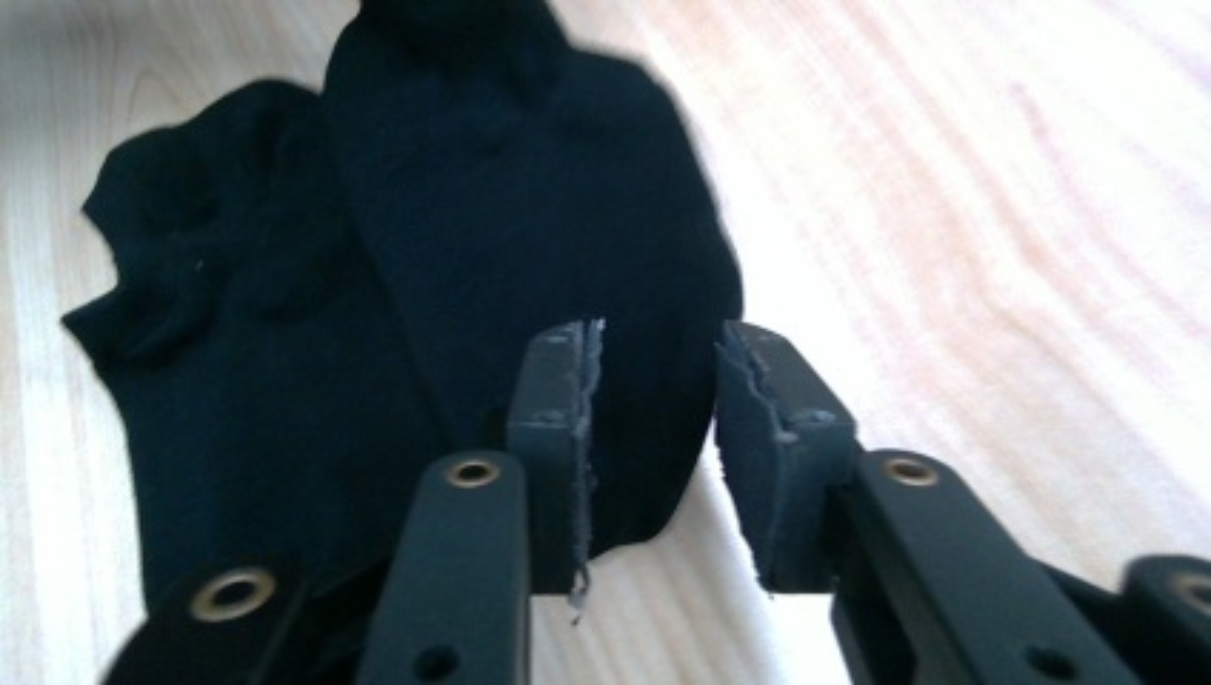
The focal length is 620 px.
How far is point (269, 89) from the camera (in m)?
0.181
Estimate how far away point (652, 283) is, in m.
0.144
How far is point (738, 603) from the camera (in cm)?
12.5
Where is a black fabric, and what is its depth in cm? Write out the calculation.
Location: (358, 232)
Endpoints: (70, 325), (725, 249)
Apparent size = √((725 - 70)² + (325 - 249)²) = 659 px
Actual size ≈ 16.4 cm
Depth = focal length · actual size / apparent size = 620 · 16.4 / 659 = 15.4 cm
